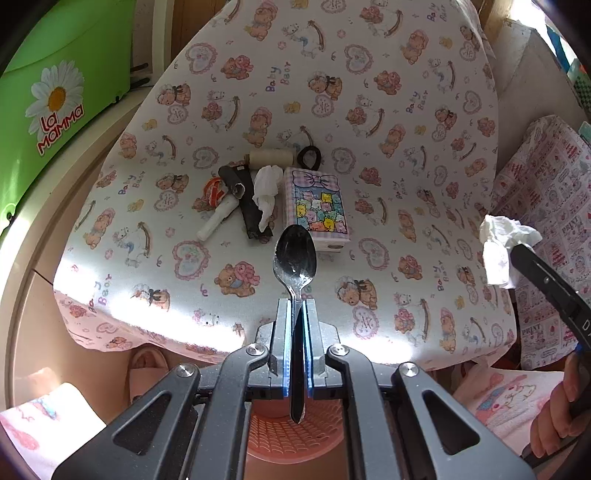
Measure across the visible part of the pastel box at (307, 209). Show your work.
Physical size ≈ 5.2 cm
Edges: (283, 211), (343, 208)
Size in pixels = √((343 - 283)² + (211 - 208)²) = 60 px
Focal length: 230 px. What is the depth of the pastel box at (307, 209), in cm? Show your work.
Distance from the camera = focal length × physical size / size in pixels = 230 × 5.2 / 60 = 19.9 cm
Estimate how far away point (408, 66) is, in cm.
17.1
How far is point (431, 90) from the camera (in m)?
0.190
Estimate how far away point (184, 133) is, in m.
0.225
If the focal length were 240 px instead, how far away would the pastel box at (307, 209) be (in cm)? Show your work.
Distance from the camera = focal length × physical size / size in pixels = 240 × 5.2 / 60 = 20.8 cm
